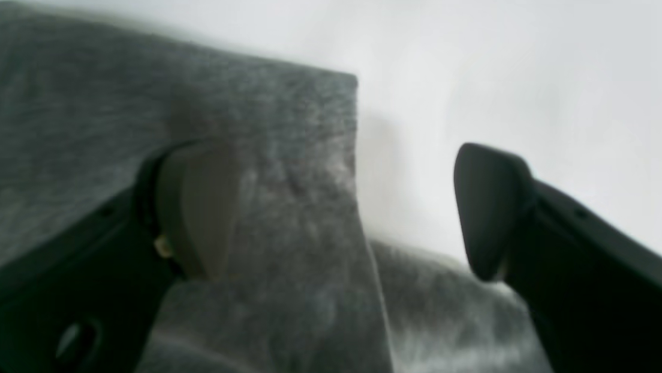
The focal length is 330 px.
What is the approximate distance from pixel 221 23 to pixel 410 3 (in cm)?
9.5

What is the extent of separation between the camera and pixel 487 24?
16.6cm

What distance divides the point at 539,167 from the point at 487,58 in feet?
0.214

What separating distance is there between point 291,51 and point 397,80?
56 mm

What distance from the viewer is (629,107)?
0.172 m

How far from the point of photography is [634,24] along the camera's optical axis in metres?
0.169

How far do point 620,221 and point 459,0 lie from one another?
0.152 meters

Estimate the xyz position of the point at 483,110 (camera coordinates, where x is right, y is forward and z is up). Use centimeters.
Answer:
(8.1, 17.1, 4.0)

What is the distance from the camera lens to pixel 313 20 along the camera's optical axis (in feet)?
0.539

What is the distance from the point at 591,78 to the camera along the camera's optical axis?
0.170 metres

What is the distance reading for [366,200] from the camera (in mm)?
174

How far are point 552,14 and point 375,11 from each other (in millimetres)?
95

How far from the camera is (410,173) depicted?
17.3 cm

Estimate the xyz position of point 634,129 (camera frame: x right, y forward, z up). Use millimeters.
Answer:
(168, 172, 31)

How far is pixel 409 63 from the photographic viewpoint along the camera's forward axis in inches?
6.58

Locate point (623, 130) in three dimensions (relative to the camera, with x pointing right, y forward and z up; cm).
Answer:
(16.1, 17.2, 3.1)

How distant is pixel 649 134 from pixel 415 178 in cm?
13.3

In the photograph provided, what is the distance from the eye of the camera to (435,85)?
0.169m
